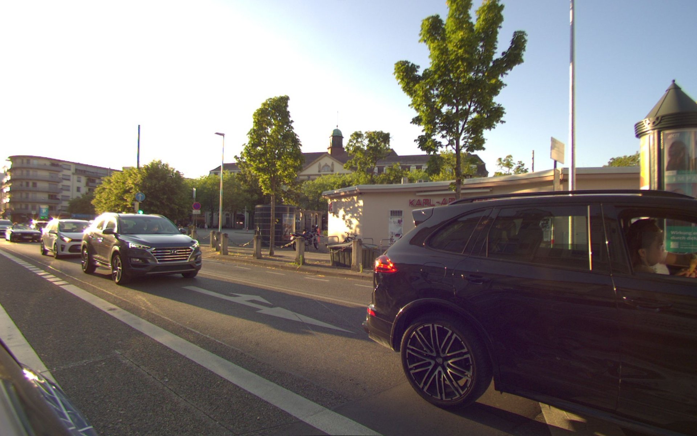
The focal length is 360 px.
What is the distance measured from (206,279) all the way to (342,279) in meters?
4.14

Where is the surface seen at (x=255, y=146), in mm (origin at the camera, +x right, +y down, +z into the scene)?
(-3793, -2928, 15614)

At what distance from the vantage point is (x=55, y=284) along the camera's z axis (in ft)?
28.0

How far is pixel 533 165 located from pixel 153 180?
4101cm

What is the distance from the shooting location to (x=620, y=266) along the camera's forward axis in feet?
8.19

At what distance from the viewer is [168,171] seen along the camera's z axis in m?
35.8

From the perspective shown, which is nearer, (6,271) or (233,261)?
(6,271)

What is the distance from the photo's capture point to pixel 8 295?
288 inches

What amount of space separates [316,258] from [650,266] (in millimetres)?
14843

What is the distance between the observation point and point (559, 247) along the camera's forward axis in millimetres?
2469

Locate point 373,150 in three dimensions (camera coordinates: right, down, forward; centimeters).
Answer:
(257, -547, 3108)

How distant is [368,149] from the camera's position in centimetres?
3108

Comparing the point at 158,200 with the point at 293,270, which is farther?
the point at 158,200

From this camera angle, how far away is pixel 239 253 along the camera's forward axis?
19804mm

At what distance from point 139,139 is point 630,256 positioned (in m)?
40.7

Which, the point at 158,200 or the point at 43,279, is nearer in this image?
the point at 43,279

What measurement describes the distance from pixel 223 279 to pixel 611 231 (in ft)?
29.8

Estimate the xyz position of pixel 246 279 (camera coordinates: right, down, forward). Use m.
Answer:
(-2.75, 1.72, 10.29)

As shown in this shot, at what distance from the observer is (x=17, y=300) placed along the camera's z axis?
6.86m

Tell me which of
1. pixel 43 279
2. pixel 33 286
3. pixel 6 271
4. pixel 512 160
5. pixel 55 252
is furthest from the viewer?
pixel 512 160

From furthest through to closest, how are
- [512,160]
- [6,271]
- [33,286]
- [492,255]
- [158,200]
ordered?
[512,160], [158,200], [6,271], [33,286], [492,255]

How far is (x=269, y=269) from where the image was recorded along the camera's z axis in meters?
14.1

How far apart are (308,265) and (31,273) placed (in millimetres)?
8527
